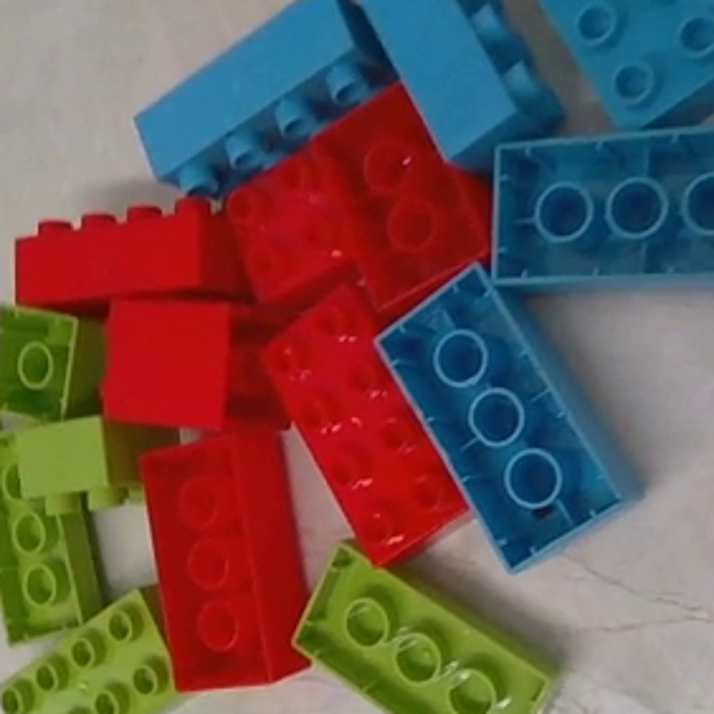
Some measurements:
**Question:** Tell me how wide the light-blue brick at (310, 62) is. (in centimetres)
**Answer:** 2.8 centimetres

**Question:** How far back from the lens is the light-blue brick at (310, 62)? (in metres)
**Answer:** 0.234 metres

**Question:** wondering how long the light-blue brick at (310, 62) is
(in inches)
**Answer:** 2.6 inches

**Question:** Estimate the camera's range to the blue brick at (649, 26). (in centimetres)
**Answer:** 21.2 centimetres

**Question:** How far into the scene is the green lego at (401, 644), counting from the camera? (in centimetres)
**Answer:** 24.4 centimetres

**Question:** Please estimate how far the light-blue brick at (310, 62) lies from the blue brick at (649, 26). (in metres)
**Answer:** 0.078 metres

